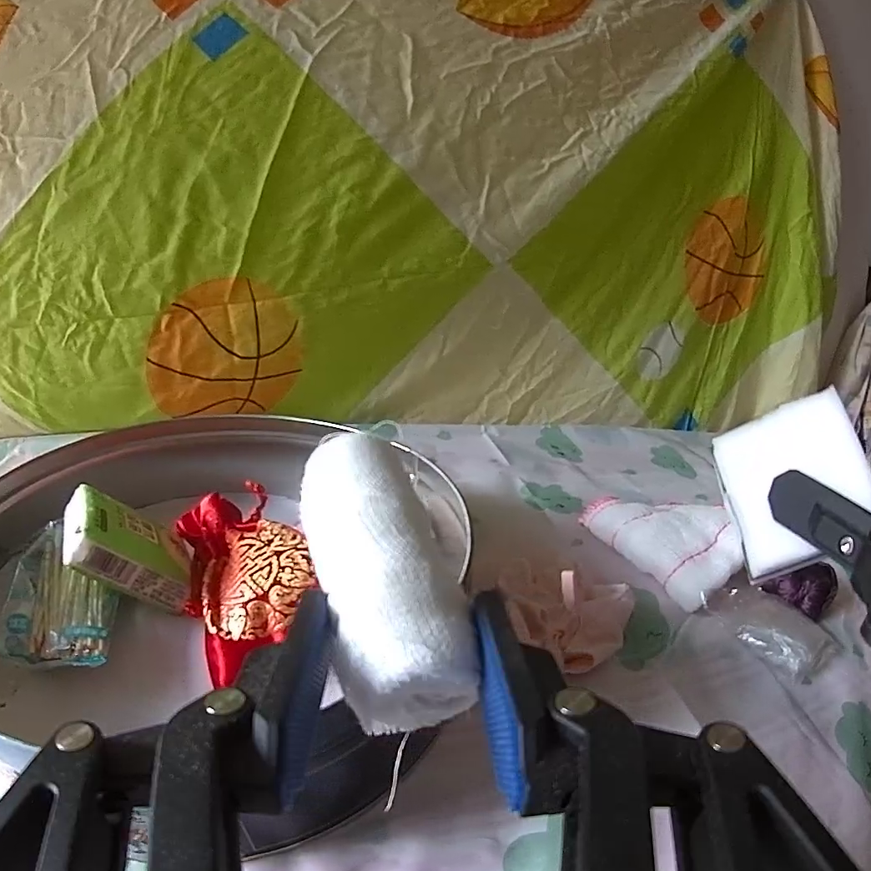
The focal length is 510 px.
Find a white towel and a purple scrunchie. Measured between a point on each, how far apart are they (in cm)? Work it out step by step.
White towel: at (407, 657), depth ≈ 9.6 cm
Purple scrunchie: at (811, 586), depth ≈ 23.5 cm
Offset across the image ≈ 25.7 cm
Depth offset = 23.5 − 9.6 = 13.9 cm
Straight-line distance = √(offset across the image² + depth offset²) = √(25.7² + 13.9²) = 29.2 cm
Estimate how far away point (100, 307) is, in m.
0.38
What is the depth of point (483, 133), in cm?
37.1
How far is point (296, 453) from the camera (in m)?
0.34
